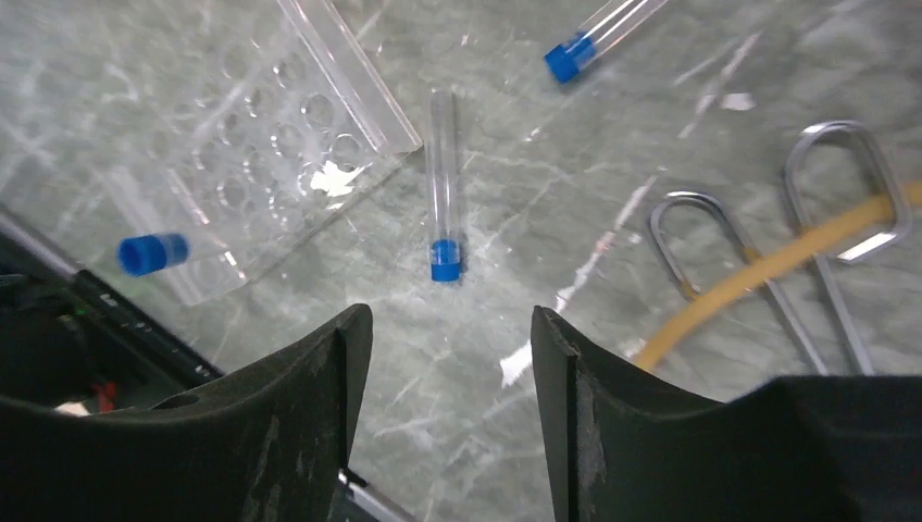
If you read the photo like a line of English text, does the blue cap near (151, 252) come before or after the middle? Answer in JSON.
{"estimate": "before"}
Could a small rightward step, from the camera's view, help line the gripper up with the blue cap near (151, 252)? Answer in JSON.
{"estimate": "no"}
If the screen darkens row by row starting at the bottom, which of the blue cap near (151, 252) or the blue-capped vial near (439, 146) goes dark first? Answer in JSON.
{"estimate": "the blue cap"}
